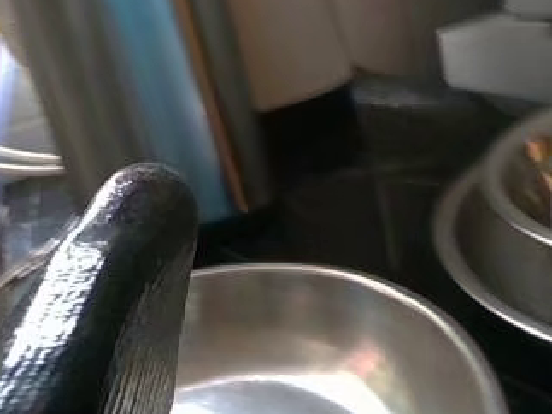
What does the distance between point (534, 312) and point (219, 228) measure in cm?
20.1

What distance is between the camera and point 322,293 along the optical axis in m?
0.244

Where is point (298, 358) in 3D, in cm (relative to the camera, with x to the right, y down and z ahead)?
(0.8, 5.3, 24.8)

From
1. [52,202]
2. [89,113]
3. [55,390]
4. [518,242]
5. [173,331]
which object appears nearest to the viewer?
[55,390]

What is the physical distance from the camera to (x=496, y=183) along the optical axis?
0.237 meters

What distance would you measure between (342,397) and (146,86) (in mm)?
195

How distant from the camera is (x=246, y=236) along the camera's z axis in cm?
37.8

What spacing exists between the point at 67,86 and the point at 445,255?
0.217 m

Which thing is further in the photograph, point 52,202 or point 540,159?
point 52,202

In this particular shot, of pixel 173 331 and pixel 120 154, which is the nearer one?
pixel 173 331

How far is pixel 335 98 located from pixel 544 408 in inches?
13.69

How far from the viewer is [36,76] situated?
358 mm

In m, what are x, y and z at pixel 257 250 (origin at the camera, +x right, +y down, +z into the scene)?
(-0.010, 0.022, 0.361)

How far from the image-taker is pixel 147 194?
9.3cm

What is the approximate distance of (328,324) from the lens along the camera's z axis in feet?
0.797

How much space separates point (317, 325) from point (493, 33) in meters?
0.394

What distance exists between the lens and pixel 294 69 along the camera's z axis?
483mm

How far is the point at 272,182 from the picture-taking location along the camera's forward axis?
399 millimetres

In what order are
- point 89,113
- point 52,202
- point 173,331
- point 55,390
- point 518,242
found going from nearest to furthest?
point 55,390 < point 173,331 < point 518,242 < point 89,113 < point 52,202

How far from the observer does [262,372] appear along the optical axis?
0.829ft

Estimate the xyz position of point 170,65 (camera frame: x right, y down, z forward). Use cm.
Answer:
(-5.5, -7.3, 35.0)

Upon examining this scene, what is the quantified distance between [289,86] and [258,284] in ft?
0.827
